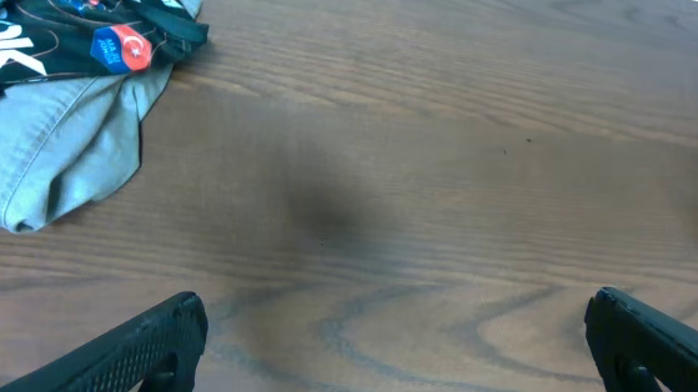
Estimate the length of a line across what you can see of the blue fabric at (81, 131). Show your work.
Physical size ≈ 8.8 cm
Endpoints: (75, 78), (90, 200)
Size in pixels = √((90 - 75)² + (200 - 78)²) = 123 px
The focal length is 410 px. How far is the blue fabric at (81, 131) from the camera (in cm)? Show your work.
Distance = focal length × physical size / size in pixels = 410 × 8.8 / 123 = 29.3 cm
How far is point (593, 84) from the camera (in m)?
0.527
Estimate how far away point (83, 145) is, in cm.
28.4
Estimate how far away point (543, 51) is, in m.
0.535
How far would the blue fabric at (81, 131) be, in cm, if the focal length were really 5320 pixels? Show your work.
Distance = focal length × physical size / size in pixels = 5320 × 8.8 / 123 = 380.6 cm
